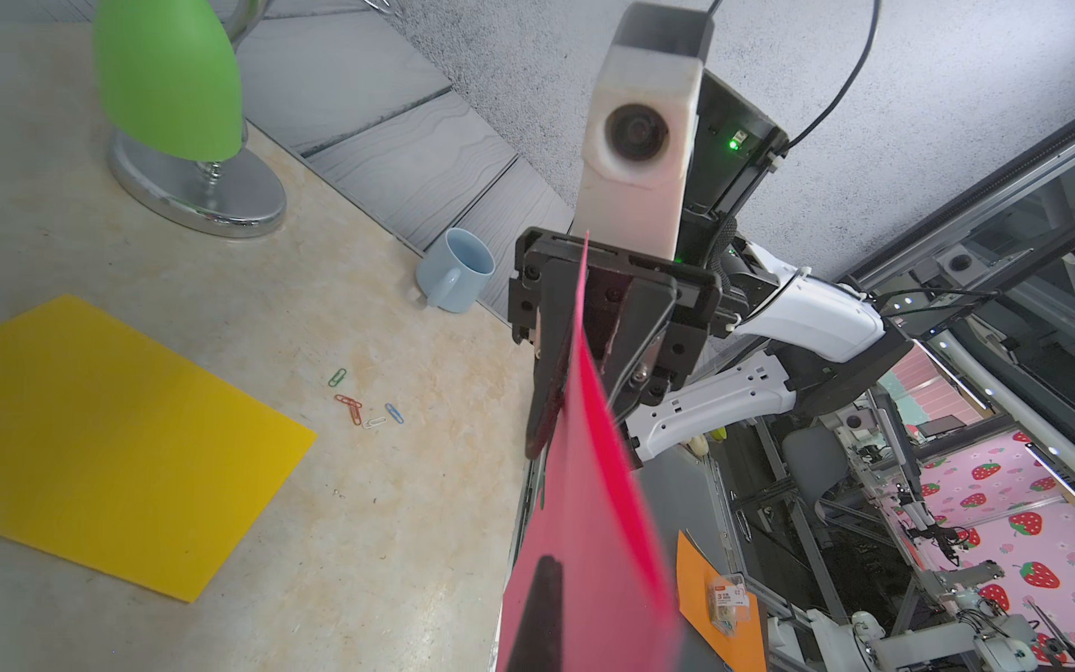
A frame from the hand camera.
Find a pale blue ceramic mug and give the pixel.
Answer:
[456, 273]
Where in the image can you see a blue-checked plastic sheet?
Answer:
Can't see any blue-checked plastic sheet
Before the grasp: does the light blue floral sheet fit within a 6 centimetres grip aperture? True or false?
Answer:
Not in the image
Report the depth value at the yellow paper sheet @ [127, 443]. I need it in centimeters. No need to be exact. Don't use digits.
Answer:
Twenty-eight centimetres
